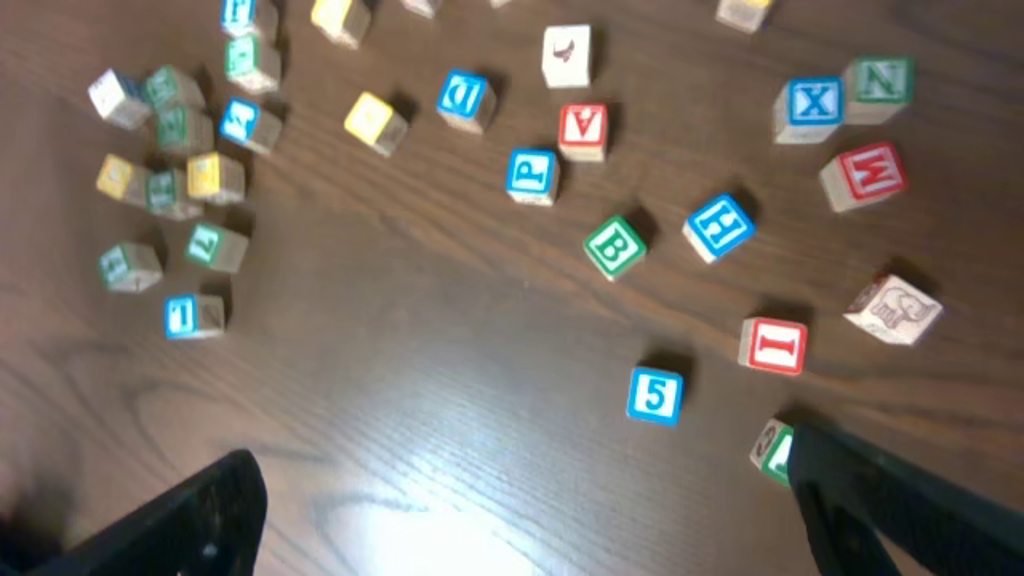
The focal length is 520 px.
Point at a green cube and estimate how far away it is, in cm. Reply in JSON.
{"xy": [613, 247], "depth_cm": 33.3}
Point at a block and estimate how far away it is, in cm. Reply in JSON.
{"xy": [893, 311], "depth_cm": 29.2}
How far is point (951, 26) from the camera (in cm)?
32.6
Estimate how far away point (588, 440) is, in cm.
35.5
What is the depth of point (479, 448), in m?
0.372
